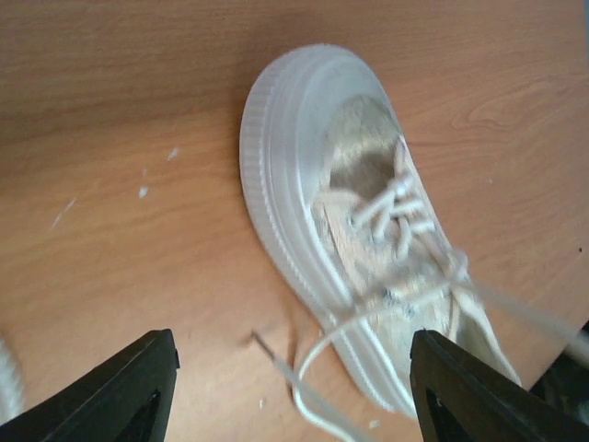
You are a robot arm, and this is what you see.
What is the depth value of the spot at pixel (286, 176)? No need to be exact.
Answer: about 7 inches
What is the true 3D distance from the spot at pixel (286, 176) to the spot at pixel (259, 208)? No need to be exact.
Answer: about 1 inch
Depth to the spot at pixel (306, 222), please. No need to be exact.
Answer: about 7 inches
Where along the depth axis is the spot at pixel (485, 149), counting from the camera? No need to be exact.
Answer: about 13 inches
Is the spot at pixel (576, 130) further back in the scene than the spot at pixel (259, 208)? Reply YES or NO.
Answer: YES
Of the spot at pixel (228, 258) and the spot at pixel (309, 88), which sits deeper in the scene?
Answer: the spot at pixel (228, 258)
